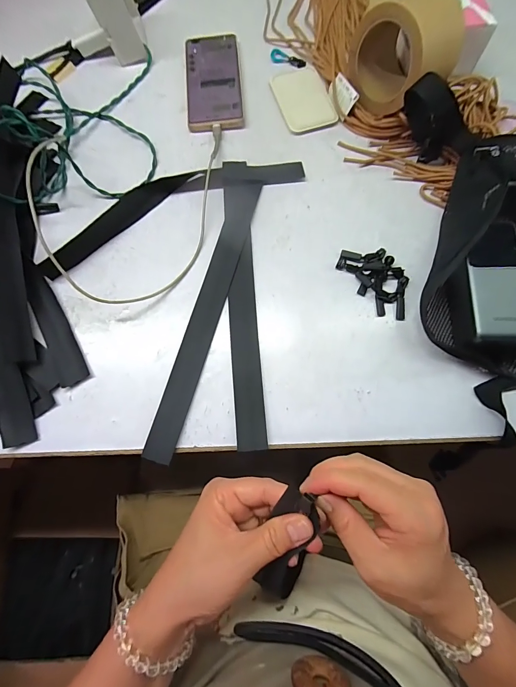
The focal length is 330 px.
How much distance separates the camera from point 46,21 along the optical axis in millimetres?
503

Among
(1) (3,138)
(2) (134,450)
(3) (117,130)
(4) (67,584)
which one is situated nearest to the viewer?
(2) (134,450)

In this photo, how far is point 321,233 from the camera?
404 mm

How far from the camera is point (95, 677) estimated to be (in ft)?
0.748

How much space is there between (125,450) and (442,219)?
439 mm

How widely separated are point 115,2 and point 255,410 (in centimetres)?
53.0

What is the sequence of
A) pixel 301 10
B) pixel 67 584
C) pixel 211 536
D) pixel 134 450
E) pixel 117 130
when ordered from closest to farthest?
pixel 211 536 < pixel 134 450 < pixel 117 130 < pixel 301 10 < pixel 67 584

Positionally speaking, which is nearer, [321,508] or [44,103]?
[321,508]

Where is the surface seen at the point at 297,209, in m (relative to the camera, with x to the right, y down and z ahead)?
(0.049, -0.166, 0.414)

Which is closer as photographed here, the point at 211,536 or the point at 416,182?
the point at 211,536

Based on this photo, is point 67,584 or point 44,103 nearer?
point 44,103

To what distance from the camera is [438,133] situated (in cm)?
38.2

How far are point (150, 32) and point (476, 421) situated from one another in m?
0.679

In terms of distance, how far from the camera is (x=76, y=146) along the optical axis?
1.442 feet

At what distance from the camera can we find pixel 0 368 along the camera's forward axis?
0.339 m

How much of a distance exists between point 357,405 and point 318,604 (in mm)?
182

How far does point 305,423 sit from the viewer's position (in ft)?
1.132

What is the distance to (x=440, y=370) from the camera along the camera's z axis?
0.360 meters

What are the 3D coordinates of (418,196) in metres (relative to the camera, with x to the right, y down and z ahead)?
(0.198, -0.182, 0.413)

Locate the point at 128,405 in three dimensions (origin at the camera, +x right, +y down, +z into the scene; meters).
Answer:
(-0.136, 0.065, 0.350)

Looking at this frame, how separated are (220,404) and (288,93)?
423mm

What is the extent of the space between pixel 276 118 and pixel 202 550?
496 millimetres

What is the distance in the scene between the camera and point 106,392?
35.4cm
